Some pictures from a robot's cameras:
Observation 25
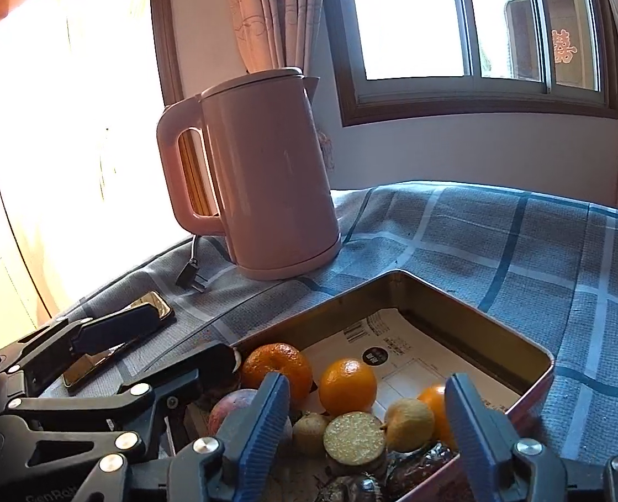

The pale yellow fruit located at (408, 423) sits 142 mm from the camera.
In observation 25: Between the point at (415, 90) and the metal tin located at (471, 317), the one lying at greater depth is the point at (415, 90).
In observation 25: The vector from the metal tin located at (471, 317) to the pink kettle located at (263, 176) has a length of 253 mm.
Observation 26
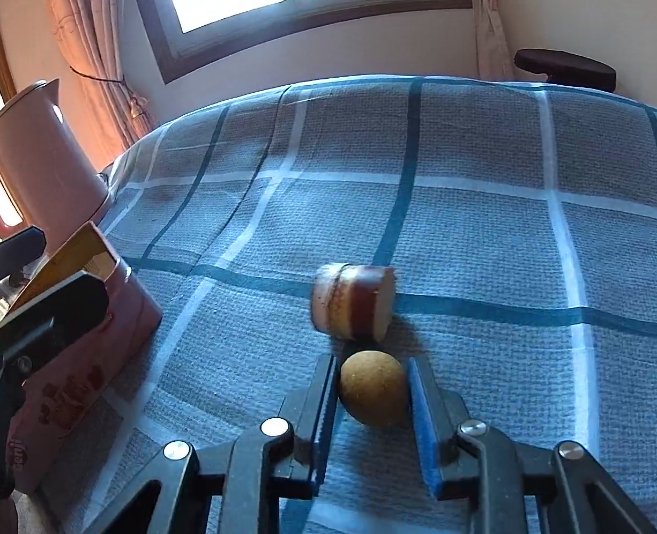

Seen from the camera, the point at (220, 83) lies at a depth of 1014 mm.
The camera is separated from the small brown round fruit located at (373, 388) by 103 mm.
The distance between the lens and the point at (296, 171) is 262 mm.
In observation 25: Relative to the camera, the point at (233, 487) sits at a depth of 66 mm.
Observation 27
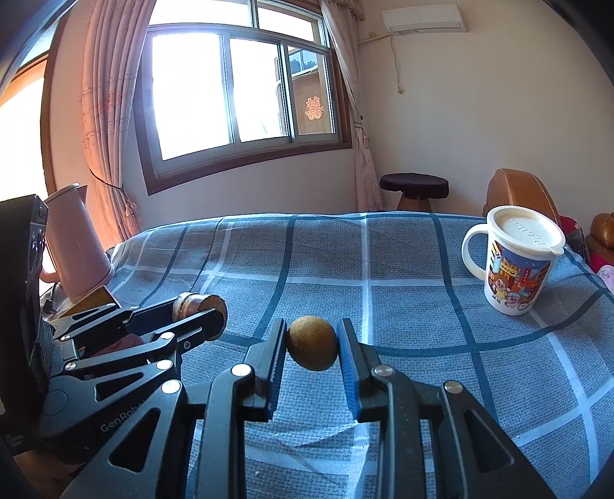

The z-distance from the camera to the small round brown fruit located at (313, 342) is 106 mm.
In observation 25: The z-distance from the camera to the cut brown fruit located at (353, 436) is 151 mm.
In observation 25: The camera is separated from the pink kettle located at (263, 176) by 357 mm.
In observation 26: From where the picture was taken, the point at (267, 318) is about 172 mm away.
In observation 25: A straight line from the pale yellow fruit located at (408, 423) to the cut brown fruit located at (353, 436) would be 29 mm long.
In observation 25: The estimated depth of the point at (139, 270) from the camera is 434 mm.
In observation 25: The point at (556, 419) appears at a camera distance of 143 mm.
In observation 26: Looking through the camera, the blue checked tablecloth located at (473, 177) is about 207 mm away.
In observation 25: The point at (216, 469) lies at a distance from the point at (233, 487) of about 7 mm.
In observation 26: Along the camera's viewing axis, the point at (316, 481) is 66 mm out.
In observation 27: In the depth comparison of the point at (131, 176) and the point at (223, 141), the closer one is the point at (131, 176).
